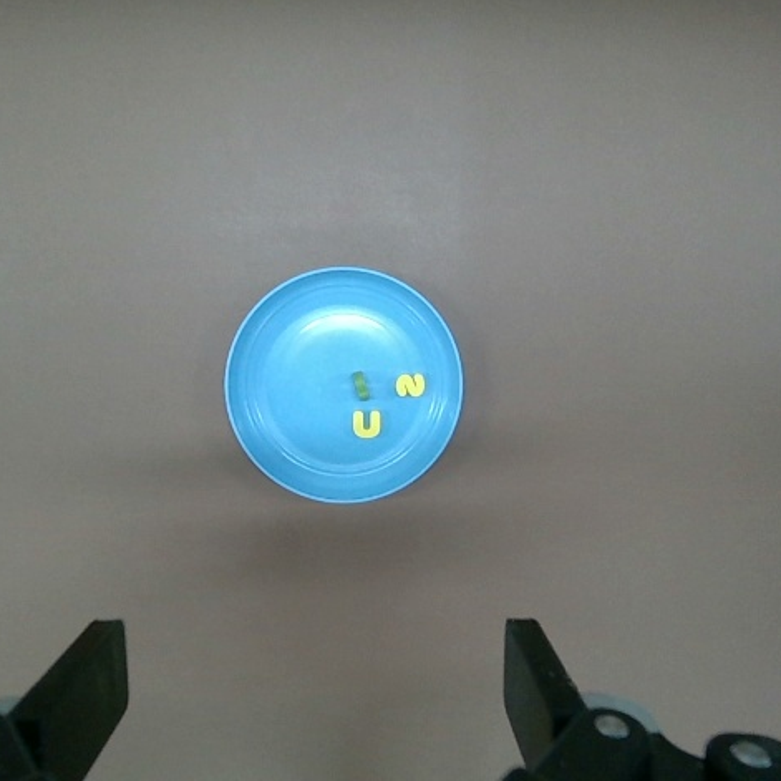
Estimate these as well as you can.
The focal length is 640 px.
- the blue plate at x=344, y=375 along-axis offset from the fingertips: 39.1 cm
- gap fingertips the yellow arch-shaped letter at x=373, y=428: 39.0 cm
